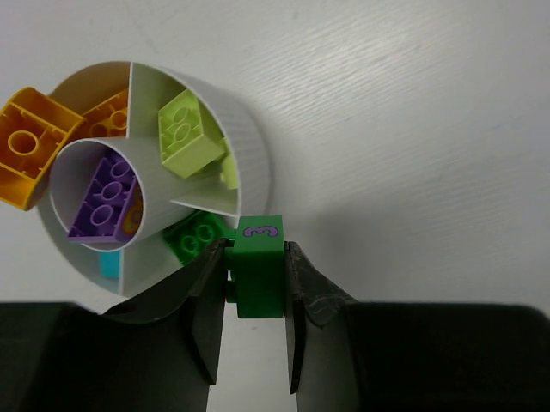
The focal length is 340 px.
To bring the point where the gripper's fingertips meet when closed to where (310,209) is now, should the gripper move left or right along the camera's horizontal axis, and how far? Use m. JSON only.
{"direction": "right", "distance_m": 0.039}

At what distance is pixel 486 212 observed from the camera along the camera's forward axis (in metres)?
0.239

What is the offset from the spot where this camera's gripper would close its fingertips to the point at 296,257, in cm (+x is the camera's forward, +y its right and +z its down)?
(-2.9, 1.5, 0.0)

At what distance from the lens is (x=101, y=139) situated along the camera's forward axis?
0.171m

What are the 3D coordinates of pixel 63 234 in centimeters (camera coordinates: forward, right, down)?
(23.1, -14.2, 1.8)

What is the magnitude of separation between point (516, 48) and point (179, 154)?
22.2 centimetres

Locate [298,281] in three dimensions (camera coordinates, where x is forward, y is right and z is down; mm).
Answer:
(96, 9, 20)

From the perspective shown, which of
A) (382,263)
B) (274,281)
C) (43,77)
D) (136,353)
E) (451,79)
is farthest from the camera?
(43,77)

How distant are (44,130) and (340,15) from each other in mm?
204

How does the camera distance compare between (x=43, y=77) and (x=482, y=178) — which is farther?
(x=43, y=77)

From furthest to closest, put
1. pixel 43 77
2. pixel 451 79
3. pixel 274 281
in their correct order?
pixel 43 77
pixel 451 79
pixel 274 281

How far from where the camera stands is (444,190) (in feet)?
0.797

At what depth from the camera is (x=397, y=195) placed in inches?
9.92

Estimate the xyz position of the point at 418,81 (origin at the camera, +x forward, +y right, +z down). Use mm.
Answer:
(232, 104, -89)

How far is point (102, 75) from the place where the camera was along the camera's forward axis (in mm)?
200

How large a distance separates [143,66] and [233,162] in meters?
0.072

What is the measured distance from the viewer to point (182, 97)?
0.678ft

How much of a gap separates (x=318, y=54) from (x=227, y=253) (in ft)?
0.594

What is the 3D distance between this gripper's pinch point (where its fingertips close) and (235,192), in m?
0.074

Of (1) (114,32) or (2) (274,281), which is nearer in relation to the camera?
(2) (274,281)

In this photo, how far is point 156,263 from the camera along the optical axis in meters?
0.248

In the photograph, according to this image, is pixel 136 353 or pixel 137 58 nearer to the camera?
pixel 136 353

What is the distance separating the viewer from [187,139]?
0.190m

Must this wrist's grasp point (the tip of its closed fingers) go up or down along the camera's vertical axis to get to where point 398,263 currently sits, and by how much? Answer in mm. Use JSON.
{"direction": "down", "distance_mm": 26}

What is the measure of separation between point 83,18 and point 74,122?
6.05 inches

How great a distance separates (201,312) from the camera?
85 mm

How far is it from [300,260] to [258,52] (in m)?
0.197
